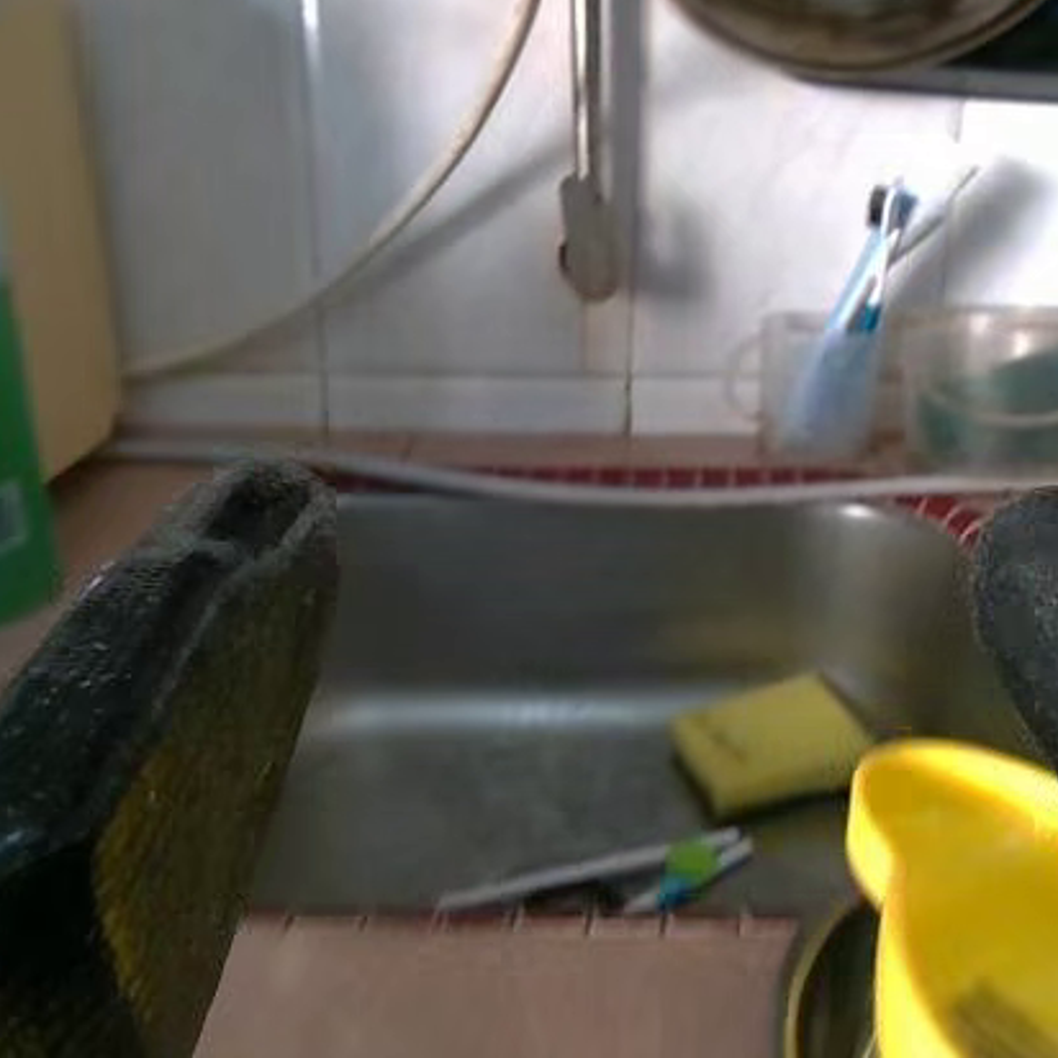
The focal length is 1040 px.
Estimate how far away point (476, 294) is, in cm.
63.1
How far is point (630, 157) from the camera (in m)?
0.611
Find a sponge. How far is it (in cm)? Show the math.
Position in the image: (779, 743)
Endpoints: (692, 775), (856, 721)
Size in pixels = sqrt((856 - 692)^2 + (775 - 721)^2) = 173 px
Real size ≈ 9.8 cm
Depth = focal length * real size / size in pixels = 1040 * 9.8 / 173 = 58.9 cm
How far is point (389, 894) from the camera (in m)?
0.495
